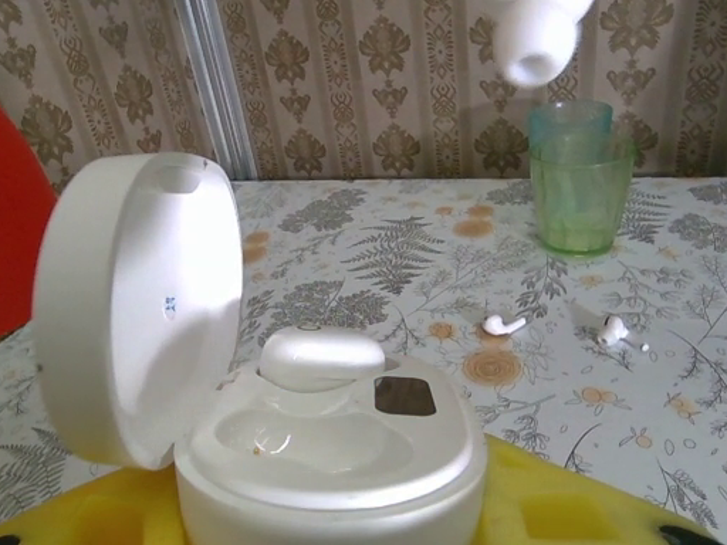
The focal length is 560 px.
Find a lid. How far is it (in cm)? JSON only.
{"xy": [141, 263], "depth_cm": 7.7}
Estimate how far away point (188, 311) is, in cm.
8.9
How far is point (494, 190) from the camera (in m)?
0.640
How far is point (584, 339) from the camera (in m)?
0.392
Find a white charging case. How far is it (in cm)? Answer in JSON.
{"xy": [332, 493], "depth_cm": 5.4}
